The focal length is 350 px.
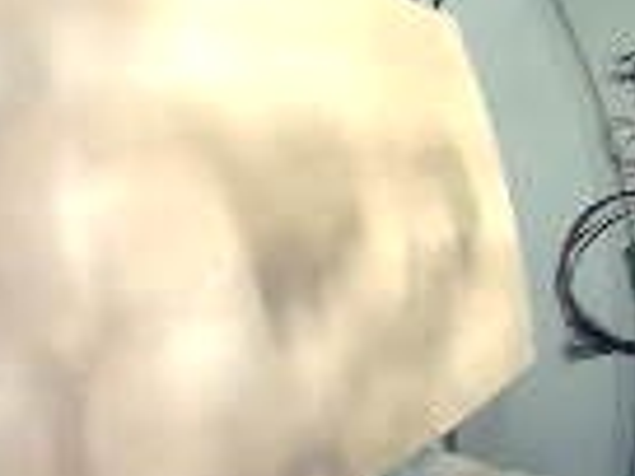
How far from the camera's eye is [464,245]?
611 mm

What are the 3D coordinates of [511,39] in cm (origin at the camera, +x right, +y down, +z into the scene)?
(60.7, -61.2, 91.5)

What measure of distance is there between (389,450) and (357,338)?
0.569 feet

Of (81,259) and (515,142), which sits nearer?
(81,259)

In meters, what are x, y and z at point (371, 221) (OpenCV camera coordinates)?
(0.074, -0.022, 0.476)

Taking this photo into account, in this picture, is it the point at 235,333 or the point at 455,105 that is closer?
the point at 235,333

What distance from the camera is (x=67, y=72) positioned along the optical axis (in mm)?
272

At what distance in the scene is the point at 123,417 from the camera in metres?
0.261

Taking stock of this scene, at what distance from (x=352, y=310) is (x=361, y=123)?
268 millimetres

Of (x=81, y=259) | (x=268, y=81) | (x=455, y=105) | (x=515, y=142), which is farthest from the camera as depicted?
(x=515, y=142)

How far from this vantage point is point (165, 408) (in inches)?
11.18

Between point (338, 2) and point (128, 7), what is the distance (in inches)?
13.86

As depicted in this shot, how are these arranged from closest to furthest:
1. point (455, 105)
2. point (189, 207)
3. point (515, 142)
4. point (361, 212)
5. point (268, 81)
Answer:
point (189, 207)
point (268, 81)
point (361, 212)
point (455, 105)
point (515, 142)

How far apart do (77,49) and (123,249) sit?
21.6 cm

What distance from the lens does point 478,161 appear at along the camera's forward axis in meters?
0.700

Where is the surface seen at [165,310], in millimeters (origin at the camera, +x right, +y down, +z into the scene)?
(-140, 67, 301)

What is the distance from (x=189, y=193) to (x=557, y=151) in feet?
3.384

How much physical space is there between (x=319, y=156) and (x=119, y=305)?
0.293 metres

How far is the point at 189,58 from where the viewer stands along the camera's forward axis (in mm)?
352

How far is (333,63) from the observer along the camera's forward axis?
1.595ft

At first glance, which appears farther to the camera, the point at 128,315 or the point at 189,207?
the point at 189,207

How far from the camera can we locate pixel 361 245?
0.457m

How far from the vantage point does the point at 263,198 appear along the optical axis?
38.2 centimetres
